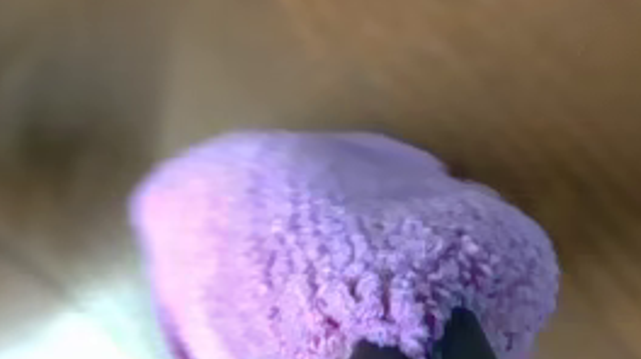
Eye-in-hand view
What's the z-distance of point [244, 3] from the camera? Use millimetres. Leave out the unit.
454
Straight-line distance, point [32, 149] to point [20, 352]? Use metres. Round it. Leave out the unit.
0.11
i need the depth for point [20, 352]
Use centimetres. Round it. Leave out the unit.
44
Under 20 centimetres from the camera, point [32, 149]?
No.
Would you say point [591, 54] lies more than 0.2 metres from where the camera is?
Yes.
